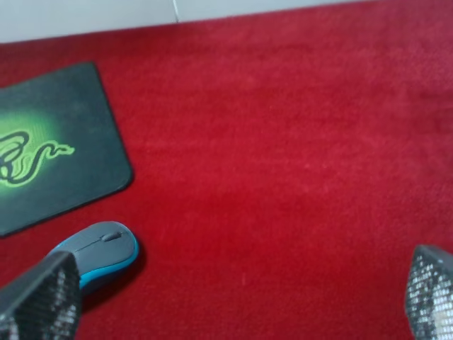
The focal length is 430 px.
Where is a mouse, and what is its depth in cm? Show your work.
Pixel: (99, 251)
Edges: (79, 231), (114, 276)
Size in pixels = √((114 − 79)² + (276 − 231)²) = 57 px
True size ≈ 5.6 cm
Distance = focal length × true size ÷ size in pixels = 430 × 5.6 ÷ 57 = 42.2 cm
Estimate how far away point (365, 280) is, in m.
0.390
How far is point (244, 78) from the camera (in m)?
0.576
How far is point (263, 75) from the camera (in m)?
0.575
